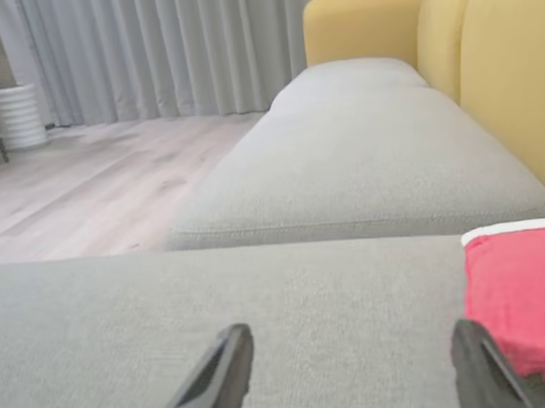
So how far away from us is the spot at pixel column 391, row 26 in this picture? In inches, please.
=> 104.8
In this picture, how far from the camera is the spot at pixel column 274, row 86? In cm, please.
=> 374.8
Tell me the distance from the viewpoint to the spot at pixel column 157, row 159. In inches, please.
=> 105.5
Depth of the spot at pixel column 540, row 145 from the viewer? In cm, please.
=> 76.9
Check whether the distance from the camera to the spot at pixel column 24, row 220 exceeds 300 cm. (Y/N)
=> N.
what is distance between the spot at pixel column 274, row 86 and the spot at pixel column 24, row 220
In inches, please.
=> 86.1
